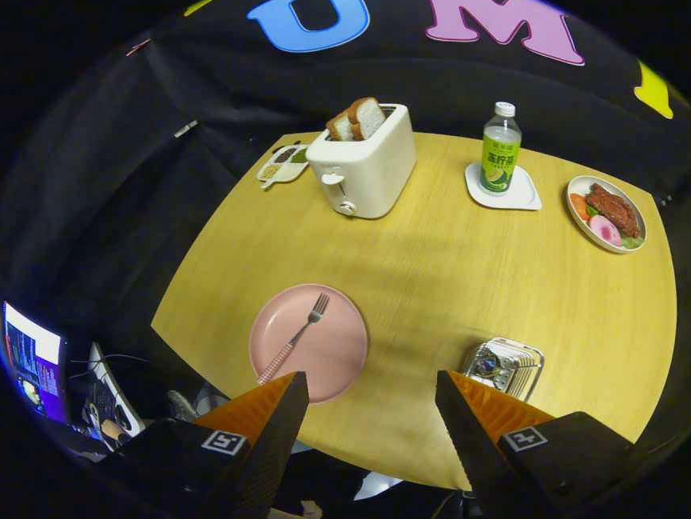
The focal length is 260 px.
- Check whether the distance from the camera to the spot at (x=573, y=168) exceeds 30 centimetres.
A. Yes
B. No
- A.
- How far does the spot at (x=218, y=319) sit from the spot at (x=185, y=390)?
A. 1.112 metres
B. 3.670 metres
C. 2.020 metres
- A.
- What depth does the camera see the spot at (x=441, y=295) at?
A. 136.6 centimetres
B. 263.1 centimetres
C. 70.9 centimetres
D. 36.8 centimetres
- D.
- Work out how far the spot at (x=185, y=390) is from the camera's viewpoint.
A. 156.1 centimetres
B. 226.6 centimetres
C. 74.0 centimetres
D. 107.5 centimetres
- D.
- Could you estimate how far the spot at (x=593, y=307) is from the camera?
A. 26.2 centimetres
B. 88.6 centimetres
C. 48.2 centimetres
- A.
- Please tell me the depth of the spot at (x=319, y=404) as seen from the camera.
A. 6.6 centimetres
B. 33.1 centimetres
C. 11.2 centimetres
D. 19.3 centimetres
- B.
